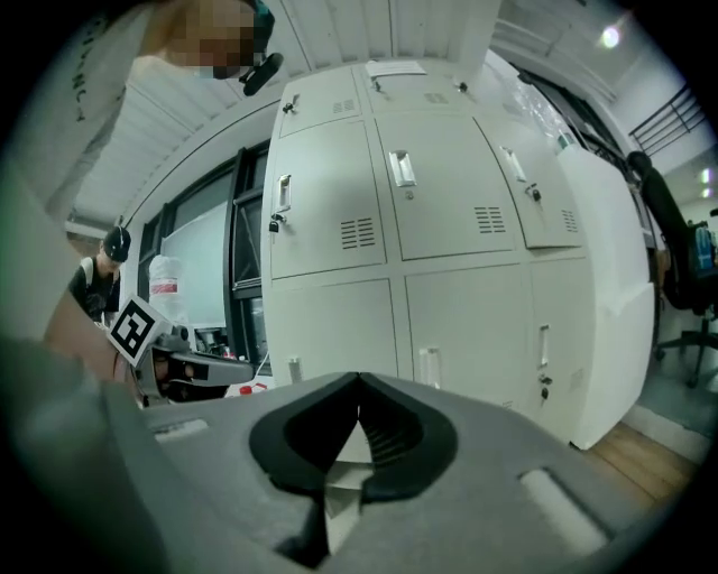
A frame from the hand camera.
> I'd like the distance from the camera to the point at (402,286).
Looks like 0.327 m.
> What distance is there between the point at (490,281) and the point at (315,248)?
Somewhere around 0.378 m.
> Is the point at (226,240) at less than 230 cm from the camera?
Yes.
